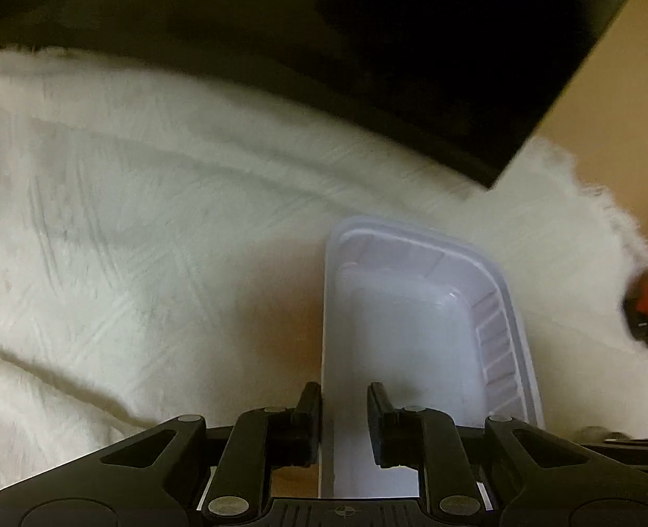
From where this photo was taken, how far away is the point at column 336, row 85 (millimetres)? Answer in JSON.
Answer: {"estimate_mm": 268}
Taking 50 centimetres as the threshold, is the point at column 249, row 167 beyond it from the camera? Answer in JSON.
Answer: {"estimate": false}
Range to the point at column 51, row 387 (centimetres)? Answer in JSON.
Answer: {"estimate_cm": 14.8}
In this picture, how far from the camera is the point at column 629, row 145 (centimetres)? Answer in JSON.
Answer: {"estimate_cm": 36.1}
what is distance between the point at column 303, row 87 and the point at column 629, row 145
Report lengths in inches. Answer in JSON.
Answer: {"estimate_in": 15.7}
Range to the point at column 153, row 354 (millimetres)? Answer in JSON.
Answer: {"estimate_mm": 184}
